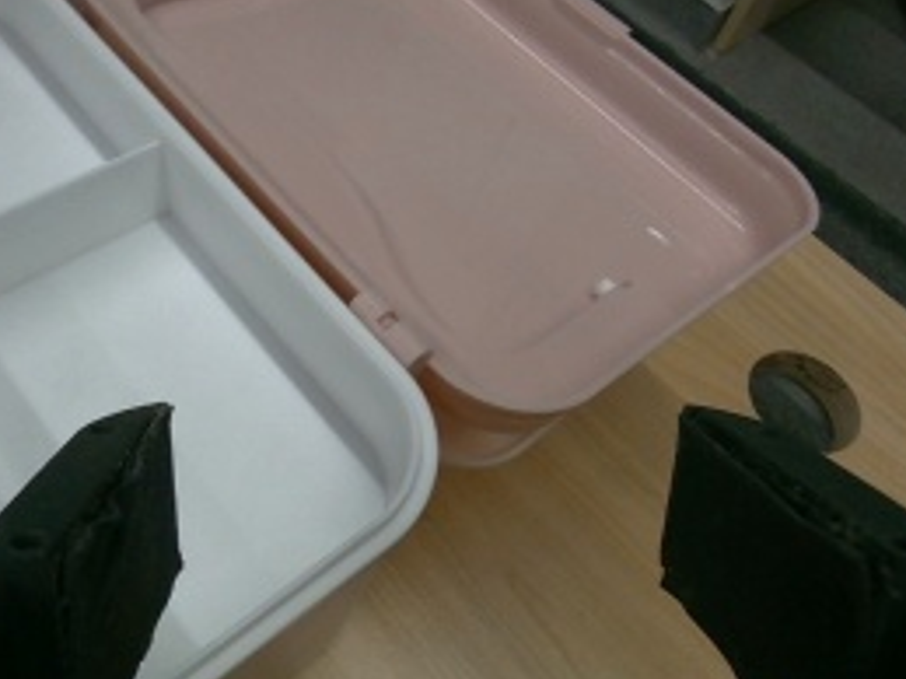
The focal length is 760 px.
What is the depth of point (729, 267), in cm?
23.4
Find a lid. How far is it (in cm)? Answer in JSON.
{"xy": [456, 145], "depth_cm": 24.9}
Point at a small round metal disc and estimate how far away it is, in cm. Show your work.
Position in the image: (809, 404)
Edges: (755, 368), (857, 428)
Size in pixels = √((857 − 755)² + (428 − 368)²) = 118 px
Real size ≈ 4.8 cm
Distance from the camera = focal length × real size ÷ size in pixels = 760 × 4.8 ÷ 118 = 30.9 cm
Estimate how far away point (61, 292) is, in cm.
19.3
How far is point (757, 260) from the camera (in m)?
0.226
